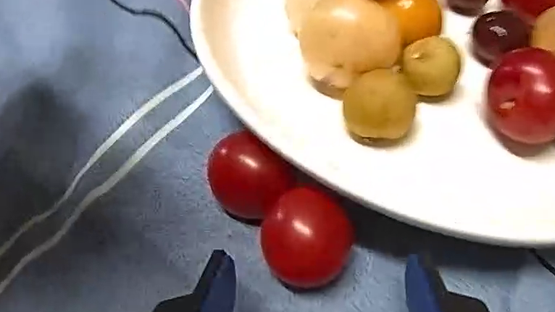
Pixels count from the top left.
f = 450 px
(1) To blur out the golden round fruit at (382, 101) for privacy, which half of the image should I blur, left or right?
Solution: Right.
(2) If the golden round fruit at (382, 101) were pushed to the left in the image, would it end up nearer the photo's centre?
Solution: Yes.
